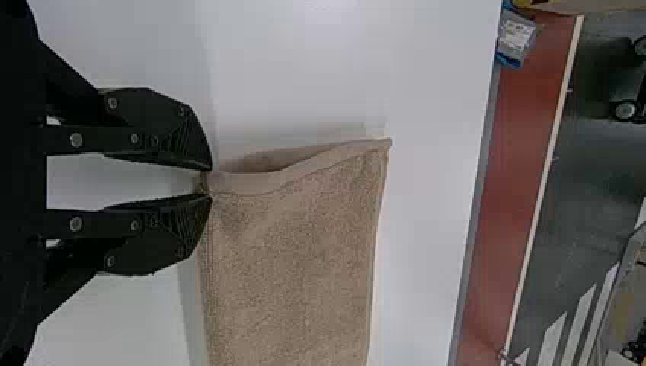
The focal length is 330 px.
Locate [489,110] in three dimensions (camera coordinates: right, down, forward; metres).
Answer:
(0.943, -0.402, 1.859)

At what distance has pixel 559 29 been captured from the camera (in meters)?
2.08

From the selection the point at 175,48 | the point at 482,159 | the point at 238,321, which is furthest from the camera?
the point at 482,159

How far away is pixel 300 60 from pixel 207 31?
6.8 centimetres

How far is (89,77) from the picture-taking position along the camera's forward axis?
18.2 cm

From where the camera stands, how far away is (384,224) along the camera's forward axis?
13.37 inches

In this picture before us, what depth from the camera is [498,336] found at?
288.9 cm

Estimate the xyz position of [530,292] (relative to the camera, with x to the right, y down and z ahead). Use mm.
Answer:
(1947, 1035, 3064)

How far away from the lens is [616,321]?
5.82 meters

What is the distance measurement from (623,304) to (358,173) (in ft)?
26.28

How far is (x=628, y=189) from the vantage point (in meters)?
4.17

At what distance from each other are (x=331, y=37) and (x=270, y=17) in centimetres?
5.1

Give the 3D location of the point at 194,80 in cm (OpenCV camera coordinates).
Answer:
(-8.3, -6.5, 21.0)

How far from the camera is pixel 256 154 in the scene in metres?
0.24

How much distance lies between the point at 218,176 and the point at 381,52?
6.74 inches

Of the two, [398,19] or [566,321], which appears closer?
[398,19]

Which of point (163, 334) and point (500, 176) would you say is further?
point (500, 176)

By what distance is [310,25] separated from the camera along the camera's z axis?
241 millimetres

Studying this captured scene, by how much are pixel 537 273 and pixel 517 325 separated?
1.740 feet

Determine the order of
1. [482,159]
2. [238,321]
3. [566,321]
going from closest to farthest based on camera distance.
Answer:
[238,321], [482,159], [566,321]

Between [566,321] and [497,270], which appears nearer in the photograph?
[497,270]

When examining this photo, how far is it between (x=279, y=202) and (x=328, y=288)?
0.351ft

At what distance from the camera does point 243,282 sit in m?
0.25
